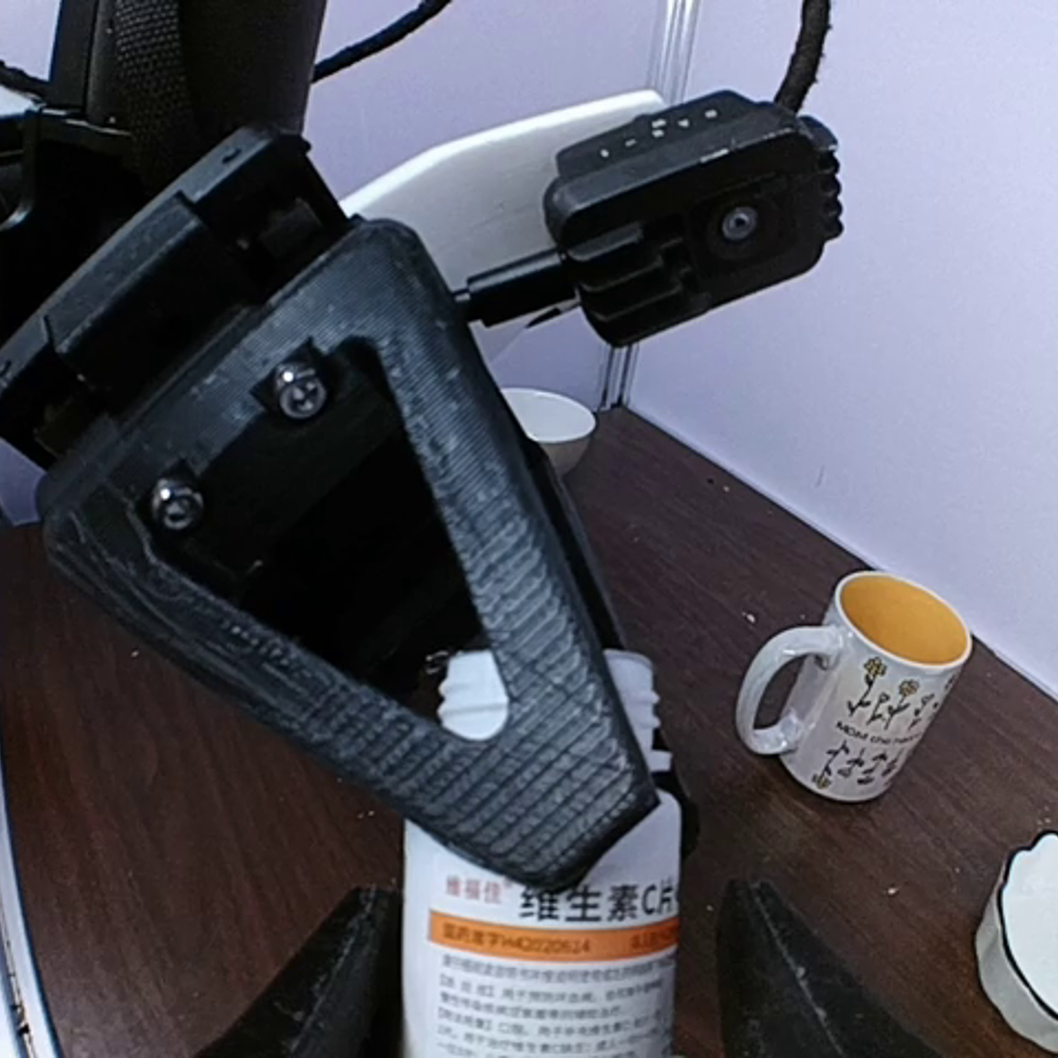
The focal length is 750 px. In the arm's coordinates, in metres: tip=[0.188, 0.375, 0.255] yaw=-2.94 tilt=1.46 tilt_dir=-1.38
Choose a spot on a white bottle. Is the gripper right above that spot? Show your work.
White bottle: at (516, 970)
Where the gripper would land: (560, 925)
Offset right in the image ≈ -0.007 m
Offset up in the image ≈ -0.017 m
Image right, in the arm's axes = (cos(yaw), sin(yaw)) = (cos(-2.94), sin(-2.94)) = (-0.980, -0.200)
Image up, in the arm's axes = (-sin(yaw), cos(yaw)) = (0.200, -0.980)
Move = offset right × image right + offset up × image up = -0.007 × (-0.980, -0.200) + (-0.017) × (0.200, -0.980) = (0.003, 0.018) m
Target = tip + move = (0.188, 0.375) + (0.003, 0.018) = (0.191, 0.393) m
Distance to move = √(0.003² + 0.018²) = 0.018 m
Lined up (within 0.02 m)? 0.018 < 0.02, so yes
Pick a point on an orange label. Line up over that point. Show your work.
Orange label: at (481, 937)
Where the gripper would land: (560, 925)
Offset right in the image ≈ -0.010 m
Offset up in the image ≈ -0.014 m
Image right, in the arm's axes = (cos(yaw), sin(yaw)) = (cos(-2.94), sin(-2.94)) = (-0.980, -0.200)
Image up, in the arm's axes = (-sin(yaw), cos(yaw)) = (0.200, -0.980)
Move = offset right × image right + offset up × image up = -0.010 × (-0.980, -0.200) + (-0.014) × (0.200, -0.980) = (0.007, 0.016) m
Target = tip + move = (0.188, 0.375) + (0.007, 0.016) = (0.195, 0.391) m
Distance to move = √(0.007² + 0.016²) = 0.017 m
Lined up before the move (within 0.02 m)? 0.017 < 0.02, so yes
